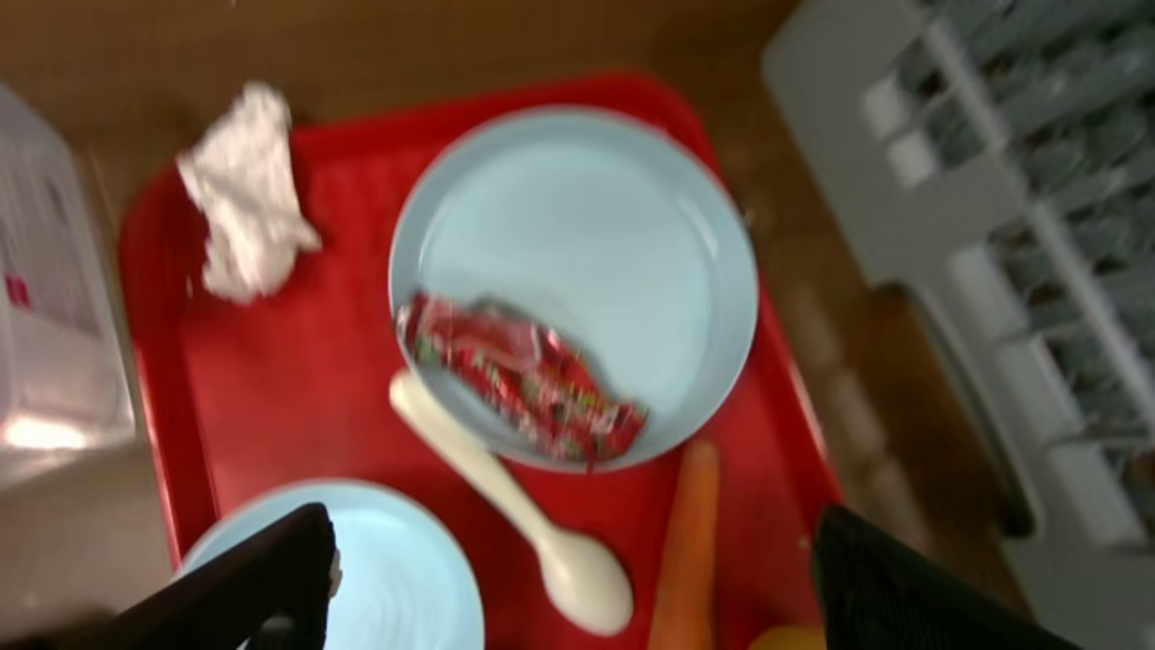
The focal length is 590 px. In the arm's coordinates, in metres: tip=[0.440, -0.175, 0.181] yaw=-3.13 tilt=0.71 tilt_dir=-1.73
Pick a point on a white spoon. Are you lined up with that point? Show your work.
White spoon: at (524, 515)
Where the gripper would land if it went straight down: (519, 490)
Error right in the picture ≈ 0.002 m
Error up in the picture ≈ -0.012 m
Picture right, in the arm's axes = (cos(yaw), sin(yaw)) = (cos(-3.13), sin(-3.13)) = (-1.000, -0.012)
Picture up, in the arm's axes = (-sin(yaw), cos(yaw)) = (0.012, -1.000)
Move = error right × picture right + error up × picture up = 0.002 × (-1.000, -0.012) + (-0.012) × (0.012, -1.000) = (-0.002, 0.012) m
Goal = tip + move = (0.440, -0.175) + (-0.002, 0.012) = (0.438, -0.163) m
Distance to move = √((-0.002)² + 0.012²) = 0.012 m
Lined up (within 0.02 m)? 0.012 < 0.02, so yes
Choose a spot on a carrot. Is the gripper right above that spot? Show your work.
Carrot: at (683, 551)
Where the gripper would land if it went straight down: (519, 490)
Error right in the picture ≈ 0.076 m
Error up in the picture ≈ -0.027 m
Picture right, in the arm's axes = (cos(yaw), sin(yaw)) = (cos(-3.13), sin(-3.13)) = (-1.000, -0.012)
Picture up, in the arm's axes = (-sin(yaw), cos(yaw)) = (0.012, -1.000)
Move = error right × picture right + error up × picture up = 0.076 × (-1.000, -0.012) + (-0.027) × (0.012, -1.000) = (-0.076, 0.026) m
Goal = tip + move = (0.440, -0.175) + (-0.076, 0.026) = (0.364, -0.149) m
Distance to move = √((-0.076)² + 0.026²) = 0.080 m
Lined up (within 0.02 m)? 0.080 ≥ 0.02, so no
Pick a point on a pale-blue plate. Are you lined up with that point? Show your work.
Pale-blue plate: at (594, 235)
Where the gripper would land if it went straight down: (519, 490)
Error right in the picture ≈ 0.036 m
Error up in the picture ≈ 0.133 m
Picture right, in the arm's axes = (cos(yaw), sin(yaw)) = (cos(-3.13), sin(-3.13)) = (-1.000, -0.012)
Picture up, in the arm's axes = (-sin(yaw), cos(yaw)) = (0.012, -1.000)
Move = error right × picture right + error up × picture up = 0.036 × (-1.000, -0.012) + 0.133 × (0.012, -1.000) = (-0.034, -0.133) m
Goal = tip + move = (0.440, -0.175) + (-0.034, -0.133) = (0.406, -0.308) m
Distance to move = √((-0.034)² + (-0.133)²) = 0.137 m
Lined up (within 0.02 m)? 0.137 ≥ 0.02, so no
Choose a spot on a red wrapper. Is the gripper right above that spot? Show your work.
Red wrapper: at (520, 376)
Where the gripper would land if it went straight down: (519, 490)
Error right in the picture ≈ -0.001 m
Error up in the picture ≈ 0.053 m
Picture right, in the arm's axes = (cos(yaw), sin(yaw)) = (cos(-3.13), sin(-3.13)) = (-1.000, -0.012)
Picture up, in the arm's axes = (-sin(yaw), cos(yaw)) = (0.012, -1.000)
Move = error right × picture right + error up × picture up = -0.001 × (-1.000, -0.012) + 0.053 × (0.012, -1.000) = (0.002, -0.053) m
Goal = tip + move = (0.440, -0.175) + (0.002, -0.053) = (0.442, -0.228) m
Distance to move = √(0.002² + (-0.053)²) = 0.053 m
Lined up (within 0.02 m)? 0.053 ≥ 0.02, so no
